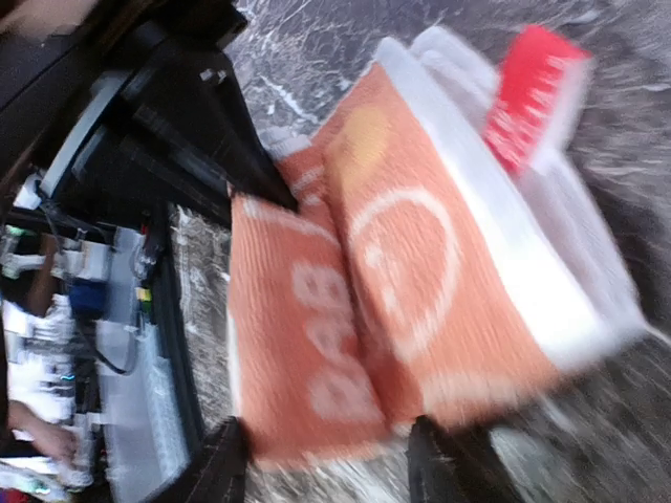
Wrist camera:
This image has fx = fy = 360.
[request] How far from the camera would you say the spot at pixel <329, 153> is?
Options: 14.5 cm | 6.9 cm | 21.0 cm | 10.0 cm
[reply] 14.5 cm
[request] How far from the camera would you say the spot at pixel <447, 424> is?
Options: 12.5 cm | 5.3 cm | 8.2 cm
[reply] 8.2 cm
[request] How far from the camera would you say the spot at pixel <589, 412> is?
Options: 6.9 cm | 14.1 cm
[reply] 6.9 cm
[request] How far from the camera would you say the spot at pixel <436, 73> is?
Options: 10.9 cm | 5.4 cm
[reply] 10.9 cm
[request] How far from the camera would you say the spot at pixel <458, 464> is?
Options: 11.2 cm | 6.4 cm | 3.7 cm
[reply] 6.4 cm
